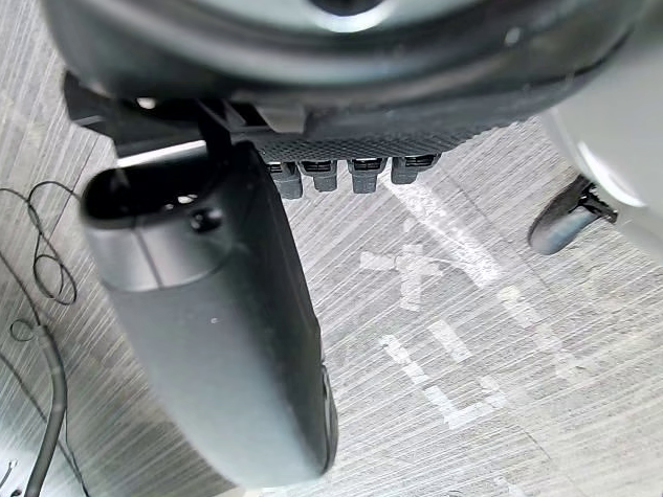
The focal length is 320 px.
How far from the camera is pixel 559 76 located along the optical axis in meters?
0.05

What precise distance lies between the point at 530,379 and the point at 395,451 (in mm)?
406

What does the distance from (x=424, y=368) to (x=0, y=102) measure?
4.032ft

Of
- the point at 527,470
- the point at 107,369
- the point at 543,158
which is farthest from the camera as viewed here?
the point at 107,369

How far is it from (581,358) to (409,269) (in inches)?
14.68

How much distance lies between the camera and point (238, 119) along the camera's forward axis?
67mm

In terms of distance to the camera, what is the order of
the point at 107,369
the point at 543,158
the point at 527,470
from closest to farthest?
1. the point at 543,158
2. the point at 527,470
3. the point at 107,369

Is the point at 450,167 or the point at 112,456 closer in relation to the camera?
the point at 450,167

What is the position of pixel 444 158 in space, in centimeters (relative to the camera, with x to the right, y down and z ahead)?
(20.4, -16.3, 56.9)

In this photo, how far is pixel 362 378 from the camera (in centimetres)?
78.4

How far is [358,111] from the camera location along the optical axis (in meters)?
0.06

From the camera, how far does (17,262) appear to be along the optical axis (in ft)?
3.21

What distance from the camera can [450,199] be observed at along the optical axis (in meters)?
0.59

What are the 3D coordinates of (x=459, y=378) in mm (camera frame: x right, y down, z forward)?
(288, 293, 706)

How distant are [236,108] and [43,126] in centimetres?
102.1

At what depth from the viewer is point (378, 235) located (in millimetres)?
650

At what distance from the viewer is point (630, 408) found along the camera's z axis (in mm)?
608

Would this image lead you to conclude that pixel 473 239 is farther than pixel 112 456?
No

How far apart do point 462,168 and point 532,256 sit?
0.21m

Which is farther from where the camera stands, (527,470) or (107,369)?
(107,369)

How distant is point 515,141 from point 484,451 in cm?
71.0

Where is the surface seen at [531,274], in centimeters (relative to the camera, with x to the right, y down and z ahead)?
(37.2, 4.9, 58.2)

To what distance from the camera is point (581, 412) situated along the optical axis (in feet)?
2.12
